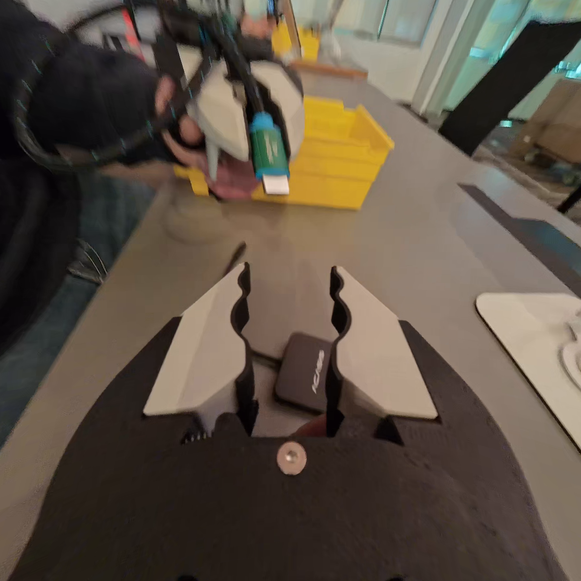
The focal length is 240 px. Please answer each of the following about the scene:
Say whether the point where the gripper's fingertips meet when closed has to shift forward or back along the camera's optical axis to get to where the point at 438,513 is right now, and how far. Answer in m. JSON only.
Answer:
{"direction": "back", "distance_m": 0.110}

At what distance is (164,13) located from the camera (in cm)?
14.9

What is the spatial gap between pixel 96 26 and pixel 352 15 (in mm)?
3424

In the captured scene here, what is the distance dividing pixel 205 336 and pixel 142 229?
0.931ft

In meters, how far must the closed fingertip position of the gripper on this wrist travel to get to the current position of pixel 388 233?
0.27

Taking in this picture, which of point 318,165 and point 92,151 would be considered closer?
point 92,151

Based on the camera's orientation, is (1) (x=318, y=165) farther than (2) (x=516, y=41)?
No

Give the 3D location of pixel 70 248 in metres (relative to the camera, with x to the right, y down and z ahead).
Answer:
(-0.237, -0.045, 0.262)

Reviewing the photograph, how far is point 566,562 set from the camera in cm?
14.9

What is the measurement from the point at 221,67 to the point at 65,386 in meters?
0.24

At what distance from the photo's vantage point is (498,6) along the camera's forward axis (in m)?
3.42

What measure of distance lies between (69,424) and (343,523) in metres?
0.20

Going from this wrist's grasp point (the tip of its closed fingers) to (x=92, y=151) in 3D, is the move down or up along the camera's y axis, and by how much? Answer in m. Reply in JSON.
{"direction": "up", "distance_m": 0.135}

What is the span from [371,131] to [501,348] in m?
0.36

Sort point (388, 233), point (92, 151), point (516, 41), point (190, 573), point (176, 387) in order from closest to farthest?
point (190, 573)
point (176, 387)
point (92, 151)
point (388, 233)
point (516, 41)

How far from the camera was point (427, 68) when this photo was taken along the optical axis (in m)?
4.04

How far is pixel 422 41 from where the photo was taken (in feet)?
12.53

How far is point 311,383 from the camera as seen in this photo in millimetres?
191

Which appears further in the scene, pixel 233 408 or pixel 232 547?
pixel 233 408

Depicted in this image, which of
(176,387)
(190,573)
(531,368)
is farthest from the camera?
(531,368)

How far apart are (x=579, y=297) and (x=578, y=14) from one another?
6.26m

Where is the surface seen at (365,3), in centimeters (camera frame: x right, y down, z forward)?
(108.3, -413.9, 351.1)

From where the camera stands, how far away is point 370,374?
7.1cm

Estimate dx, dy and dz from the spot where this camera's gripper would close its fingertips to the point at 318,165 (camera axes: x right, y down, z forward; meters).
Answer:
(0.038, -0.159, 0.185)

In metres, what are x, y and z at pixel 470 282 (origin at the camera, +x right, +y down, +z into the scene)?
(0.232, -0.010, 0.313)

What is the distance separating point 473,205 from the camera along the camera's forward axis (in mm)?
468

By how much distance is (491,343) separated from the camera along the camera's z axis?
253 millimetres
